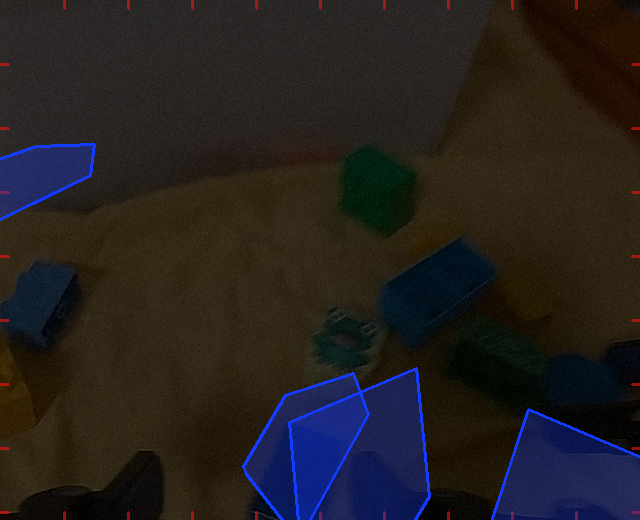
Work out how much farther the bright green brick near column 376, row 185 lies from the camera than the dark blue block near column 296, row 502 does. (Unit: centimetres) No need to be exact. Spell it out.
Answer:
Eleven centimetres
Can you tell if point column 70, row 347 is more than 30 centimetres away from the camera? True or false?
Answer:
False
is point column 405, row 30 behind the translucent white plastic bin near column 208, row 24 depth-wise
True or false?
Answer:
True
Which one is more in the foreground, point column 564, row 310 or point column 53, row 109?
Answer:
Point column 53, row 109
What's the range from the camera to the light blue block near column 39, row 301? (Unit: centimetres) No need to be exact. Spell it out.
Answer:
Nineteen centimetres
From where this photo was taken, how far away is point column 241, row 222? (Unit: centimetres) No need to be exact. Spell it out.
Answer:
Twenty-six centimetres
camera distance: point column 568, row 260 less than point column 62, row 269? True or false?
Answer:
False
